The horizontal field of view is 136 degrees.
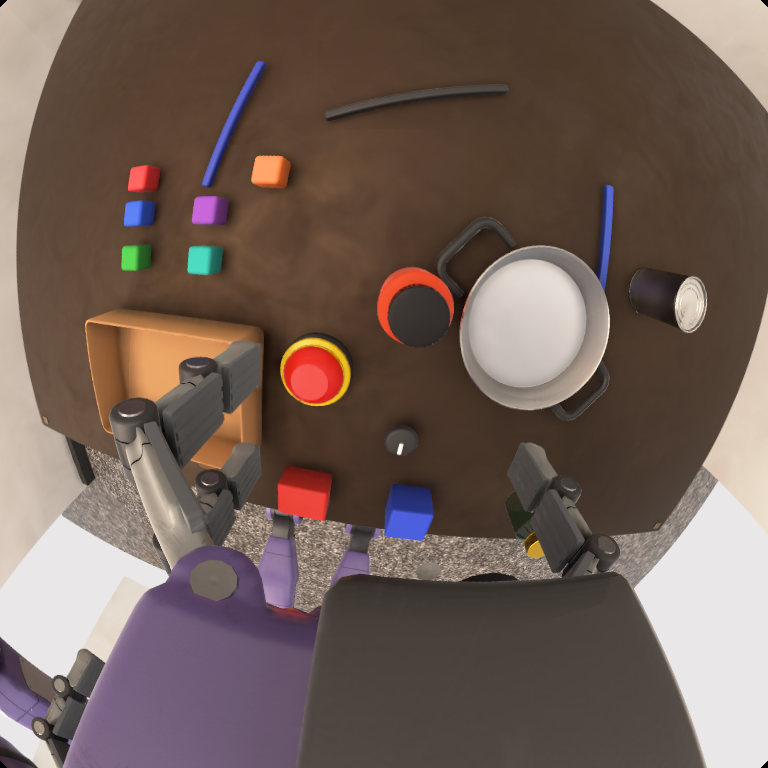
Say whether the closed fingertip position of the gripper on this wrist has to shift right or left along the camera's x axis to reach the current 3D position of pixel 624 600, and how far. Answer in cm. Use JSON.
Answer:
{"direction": "right", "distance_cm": 2.0}

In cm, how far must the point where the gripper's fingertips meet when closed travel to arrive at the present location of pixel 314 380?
16.1

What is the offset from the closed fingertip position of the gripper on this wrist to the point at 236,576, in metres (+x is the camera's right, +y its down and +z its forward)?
(-0.025, 0.002, -0.113)

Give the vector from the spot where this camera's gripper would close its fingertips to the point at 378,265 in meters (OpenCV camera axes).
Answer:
(-0.008, -0.138, 0.139)

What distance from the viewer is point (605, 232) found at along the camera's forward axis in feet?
0.838

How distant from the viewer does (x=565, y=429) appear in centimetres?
35.7

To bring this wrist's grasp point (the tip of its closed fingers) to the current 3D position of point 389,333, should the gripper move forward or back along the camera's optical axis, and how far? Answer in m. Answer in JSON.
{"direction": "forward", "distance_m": 0.099}

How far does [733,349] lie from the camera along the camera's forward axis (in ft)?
0.984

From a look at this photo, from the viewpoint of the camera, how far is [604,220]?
25.2cm

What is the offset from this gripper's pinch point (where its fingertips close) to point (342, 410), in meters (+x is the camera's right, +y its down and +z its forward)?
(-0.049, 0.002, 0.200)

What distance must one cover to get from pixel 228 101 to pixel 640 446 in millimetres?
679

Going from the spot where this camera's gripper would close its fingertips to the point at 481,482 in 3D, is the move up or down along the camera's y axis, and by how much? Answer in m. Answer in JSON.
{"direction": "down", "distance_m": 0.099}

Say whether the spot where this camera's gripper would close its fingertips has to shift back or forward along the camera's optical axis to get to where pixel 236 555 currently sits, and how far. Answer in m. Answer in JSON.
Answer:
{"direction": "back", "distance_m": 0.109}

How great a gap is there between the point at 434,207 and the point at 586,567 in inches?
11.50

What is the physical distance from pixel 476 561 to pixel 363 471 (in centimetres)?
154.7

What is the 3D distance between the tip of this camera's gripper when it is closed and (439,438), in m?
0.223

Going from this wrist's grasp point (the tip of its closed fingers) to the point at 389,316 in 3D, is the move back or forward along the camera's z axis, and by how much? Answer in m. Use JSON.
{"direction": "forward", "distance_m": 0.064}

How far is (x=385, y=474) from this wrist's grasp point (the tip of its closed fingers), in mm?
248

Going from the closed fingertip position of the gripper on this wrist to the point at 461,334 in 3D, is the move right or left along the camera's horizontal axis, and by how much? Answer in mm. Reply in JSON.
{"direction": "right", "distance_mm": 66}

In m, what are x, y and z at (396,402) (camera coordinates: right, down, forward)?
(0.013, 0.020, 0.347)
